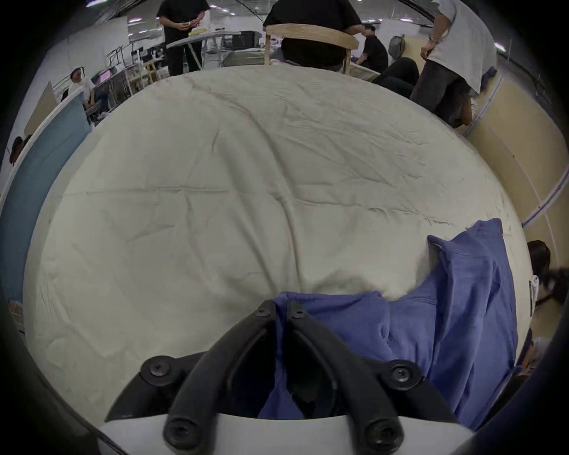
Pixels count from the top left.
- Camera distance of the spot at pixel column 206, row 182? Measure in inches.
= 5.1
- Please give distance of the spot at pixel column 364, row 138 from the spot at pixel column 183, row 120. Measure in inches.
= 10.0
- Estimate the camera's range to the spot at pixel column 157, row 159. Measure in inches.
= 5.5
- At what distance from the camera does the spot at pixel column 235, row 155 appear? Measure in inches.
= 5.8
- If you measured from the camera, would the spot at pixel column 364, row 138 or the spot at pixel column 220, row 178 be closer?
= spot at pixel column 220, row 178
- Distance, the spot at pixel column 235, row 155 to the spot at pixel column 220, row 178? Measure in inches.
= 1.3
